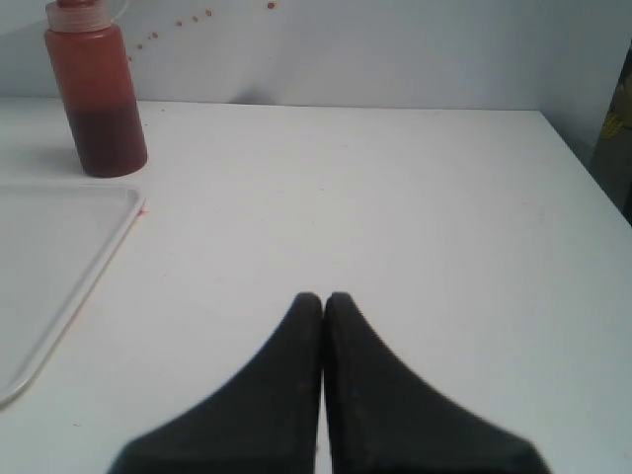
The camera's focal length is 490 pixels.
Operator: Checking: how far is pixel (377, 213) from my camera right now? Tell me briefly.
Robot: It's 48.2 centimetres away.
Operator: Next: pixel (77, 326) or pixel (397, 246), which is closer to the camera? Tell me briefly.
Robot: Should be pixel (77, 326).
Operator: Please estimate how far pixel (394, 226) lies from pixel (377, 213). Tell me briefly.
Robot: Roughly 2.7 centimetres.
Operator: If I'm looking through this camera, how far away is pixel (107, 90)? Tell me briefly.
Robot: Somewhere near 49.4 centimetres.
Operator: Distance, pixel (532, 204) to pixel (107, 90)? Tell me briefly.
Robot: I'd say 44.5 centimetres.
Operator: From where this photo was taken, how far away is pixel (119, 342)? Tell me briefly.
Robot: That's 34.3 centimetres.
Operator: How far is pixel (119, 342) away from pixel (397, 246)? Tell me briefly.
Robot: It's about 23.8 centimetres.
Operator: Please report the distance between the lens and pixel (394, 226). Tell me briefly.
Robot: About 46.3 centimetres from the camera.
